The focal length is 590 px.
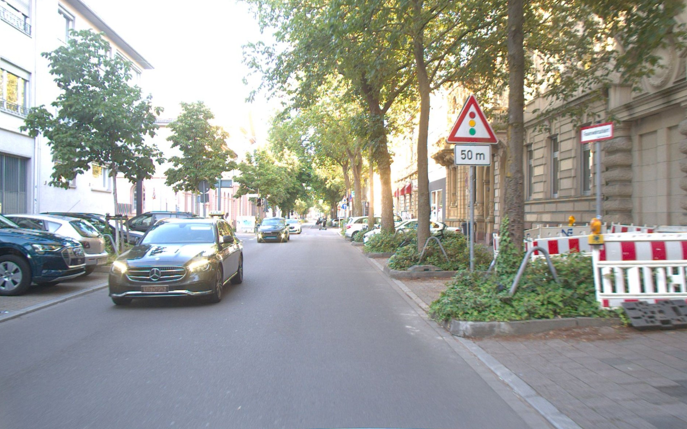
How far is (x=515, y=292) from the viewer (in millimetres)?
7997

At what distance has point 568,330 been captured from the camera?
746 centimetres

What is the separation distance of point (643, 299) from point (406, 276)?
7442mm

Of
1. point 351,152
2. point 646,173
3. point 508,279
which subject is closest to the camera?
point 508,279

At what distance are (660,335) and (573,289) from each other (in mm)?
1159

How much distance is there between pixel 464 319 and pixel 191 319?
13.4ft

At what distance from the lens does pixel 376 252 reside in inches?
862

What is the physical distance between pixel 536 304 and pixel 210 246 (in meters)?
5.89

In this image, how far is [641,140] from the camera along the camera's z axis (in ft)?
51.7

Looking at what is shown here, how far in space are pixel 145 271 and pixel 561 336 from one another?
6.48 metres

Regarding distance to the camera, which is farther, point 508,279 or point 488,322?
point 508,279

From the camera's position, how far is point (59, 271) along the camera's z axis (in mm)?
11338

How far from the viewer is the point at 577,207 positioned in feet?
62.1

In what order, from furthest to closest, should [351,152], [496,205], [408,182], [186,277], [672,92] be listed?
1. [408,182]
2. [351,152]
3. [496,205]
4. [672,92]
5. [186,277]

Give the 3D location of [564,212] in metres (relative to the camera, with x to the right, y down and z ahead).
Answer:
(7.54, -0.05, 20.02)

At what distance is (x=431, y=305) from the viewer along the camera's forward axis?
1044 centimetres

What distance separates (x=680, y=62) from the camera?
13.9 meters

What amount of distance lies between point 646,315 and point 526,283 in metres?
1.58

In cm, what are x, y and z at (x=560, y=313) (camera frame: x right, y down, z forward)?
(288, 126, 781)

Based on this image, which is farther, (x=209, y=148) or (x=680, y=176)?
(x=209, y=148)

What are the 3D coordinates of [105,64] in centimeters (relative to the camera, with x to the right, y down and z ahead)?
(-682, -409, 1686)

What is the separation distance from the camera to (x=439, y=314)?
876 cm

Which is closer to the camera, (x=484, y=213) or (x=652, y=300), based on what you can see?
(x=652, y=300)
